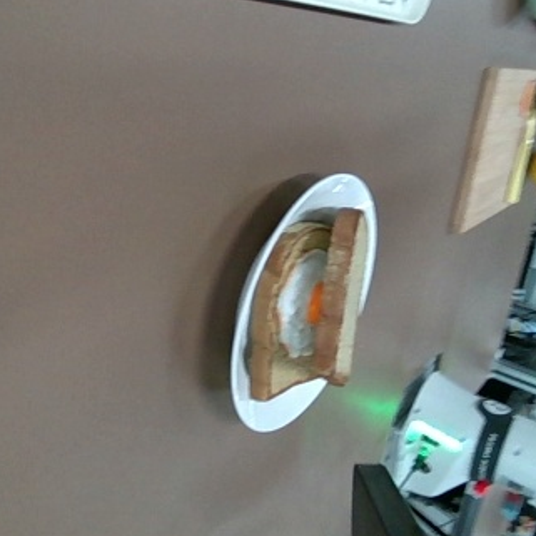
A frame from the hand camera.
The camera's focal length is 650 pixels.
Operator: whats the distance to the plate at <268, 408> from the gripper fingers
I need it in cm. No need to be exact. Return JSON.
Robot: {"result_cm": 37}
